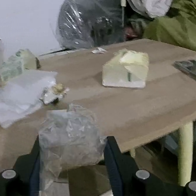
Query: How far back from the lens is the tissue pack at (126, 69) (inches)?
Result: Looks like 13.8 inches.
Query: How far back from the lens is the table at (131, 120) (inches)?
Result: Looks like 10.6 inches.
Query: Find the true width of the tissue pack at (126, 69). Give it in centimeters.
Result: Close to 9.7 centimeters.
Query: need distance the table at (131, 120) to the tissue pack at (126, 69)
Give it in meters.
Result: Straight line: 0.122 meters.
